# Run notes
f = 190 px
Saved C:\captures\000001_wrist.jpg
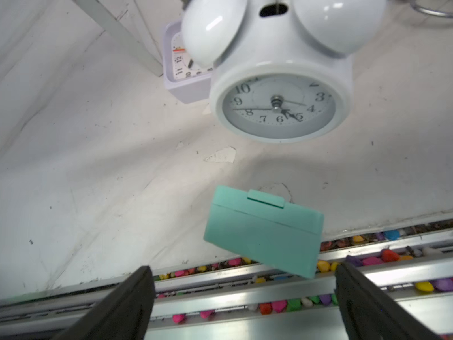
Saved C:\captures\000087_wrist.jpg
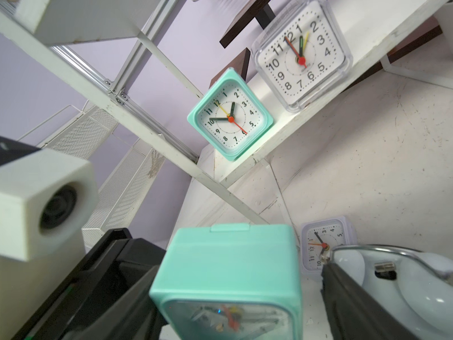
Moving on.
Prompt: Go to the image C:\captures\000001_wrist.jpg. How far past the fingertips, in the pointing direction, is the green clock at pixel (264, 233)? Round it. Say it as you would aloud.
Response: two centimetres

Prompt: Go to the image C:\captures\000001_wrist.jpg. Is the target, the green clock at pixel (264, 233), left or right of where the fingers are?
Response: right

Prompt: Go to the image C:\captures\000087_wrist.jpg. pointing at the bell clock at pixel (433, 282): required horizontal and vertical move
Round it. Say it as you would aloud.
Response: right: ten centimetres, then down: one centimetre

